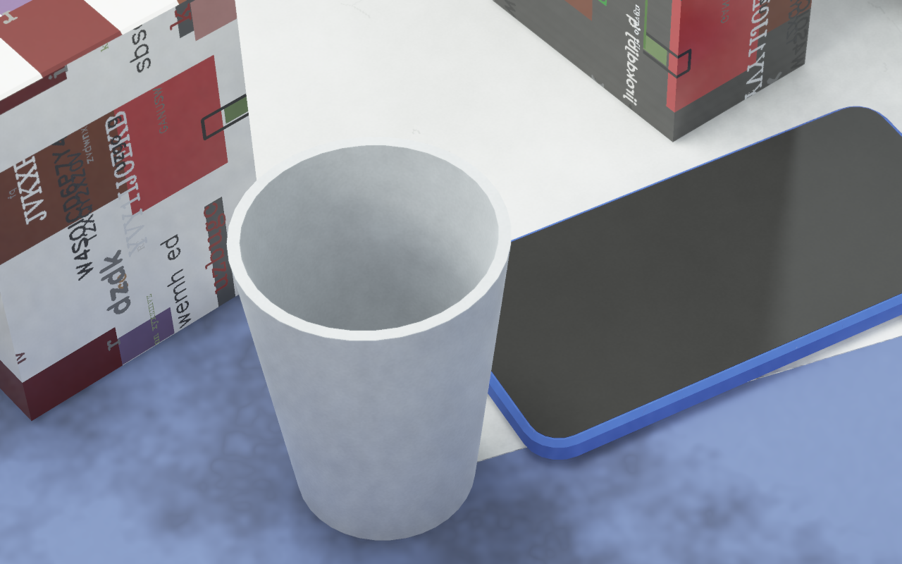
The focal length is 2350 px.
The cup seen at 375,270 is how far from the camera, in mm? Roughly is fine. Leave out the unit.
604
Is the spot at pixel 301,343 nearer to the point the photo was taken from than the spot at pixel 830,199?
Yes.
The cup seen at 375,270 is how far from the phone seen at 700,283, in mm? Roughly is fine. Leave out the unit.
102
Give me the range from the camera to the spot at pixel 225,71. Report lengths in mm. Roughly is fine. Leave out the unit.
609
